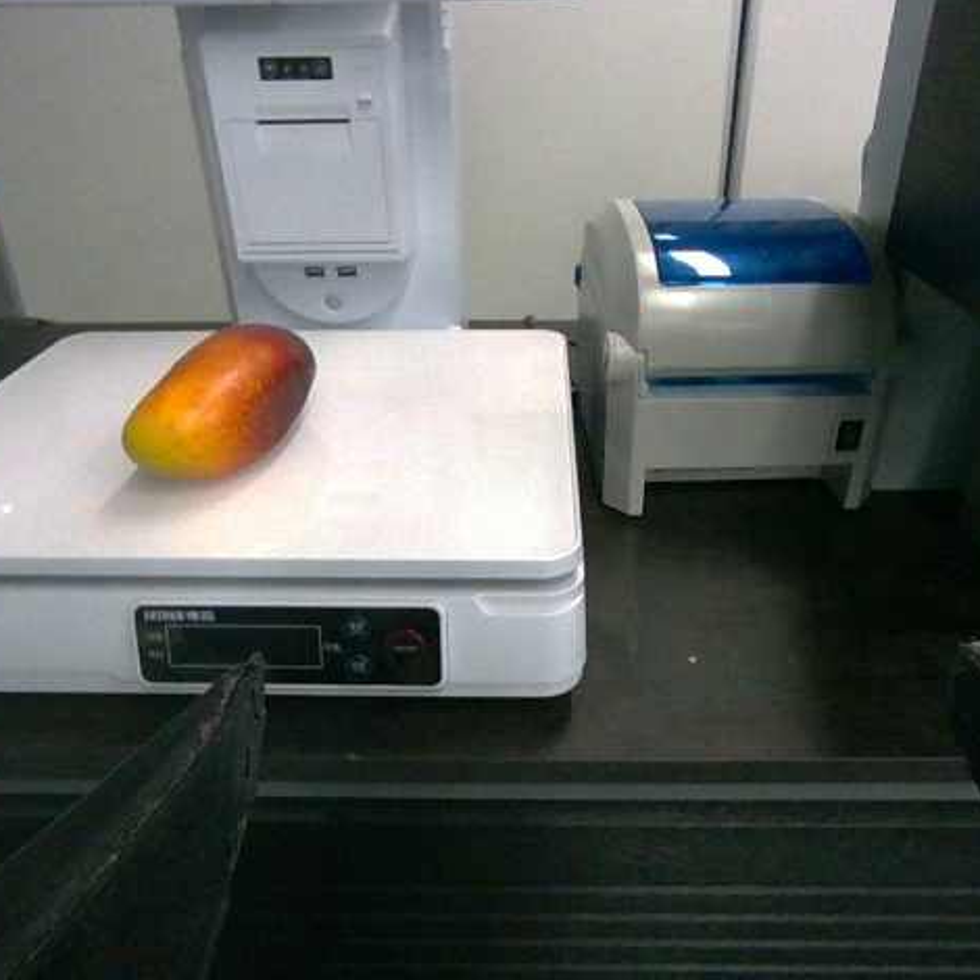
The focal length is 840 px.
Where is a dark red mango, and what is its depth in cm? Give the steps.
Position in the image: (224, 399)
Edges: (178, 361), (270, 452)
Size in the image = √((270 − 178)² + (452 − 361)²) = 129 px
Real size ≈ 5.9 cm
Distance from the camera = focal length × real size / size in the image = 840 × 5.9 / 129 = 38.4 cm
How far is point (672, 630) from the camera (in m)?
0.446
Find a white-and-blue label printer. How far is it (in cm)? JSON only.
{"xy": [735, 345], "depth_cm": 48.1}
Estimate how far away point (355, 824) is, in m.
0.386
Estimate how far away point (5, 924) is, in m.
0.066
